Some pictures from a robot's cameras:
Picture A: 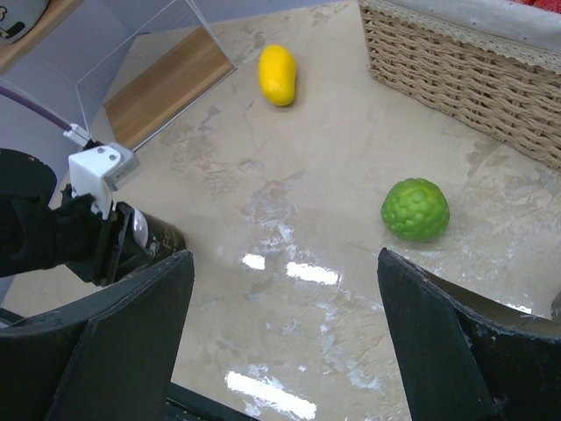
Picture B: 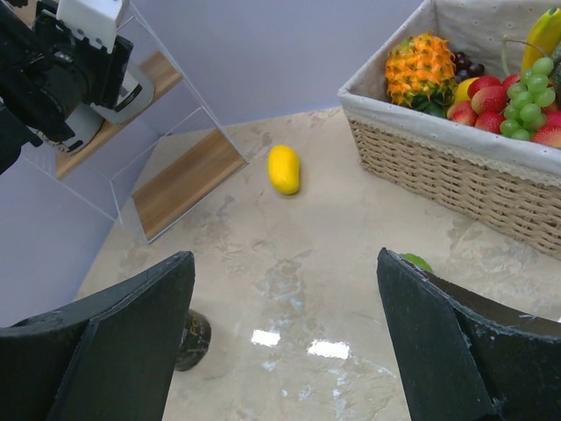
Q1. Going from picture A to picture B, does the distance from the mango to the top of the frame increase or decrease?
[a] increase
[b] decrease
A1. a

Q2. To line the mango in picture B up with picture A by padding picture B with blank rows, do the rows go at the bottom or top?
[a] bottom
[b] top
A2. a

